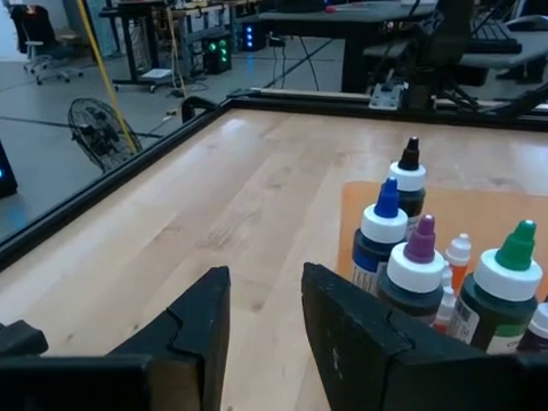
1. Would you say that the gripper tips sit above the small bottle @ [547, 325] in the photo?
Yes.
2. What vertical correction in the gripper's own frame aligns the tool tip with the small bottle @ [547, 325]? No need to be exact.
Down by 4 inches.
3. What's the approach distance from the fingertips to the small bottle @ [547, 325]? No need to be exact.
4 inches.
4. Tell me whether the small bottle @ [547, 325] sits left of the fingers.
No.
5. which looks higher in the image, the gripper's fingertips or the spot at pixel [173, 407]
The gripper's fingertips.
